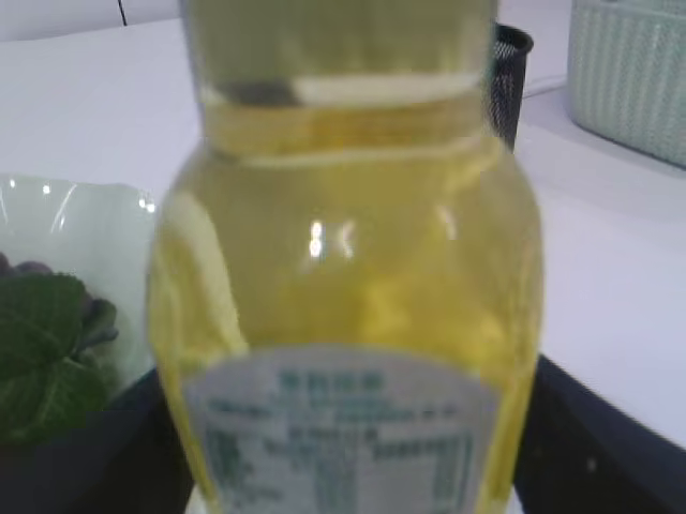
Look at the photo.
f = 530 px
The plate at (75, 252), left or right of the fingertips, and how much?

Something like 12 cm to the left.

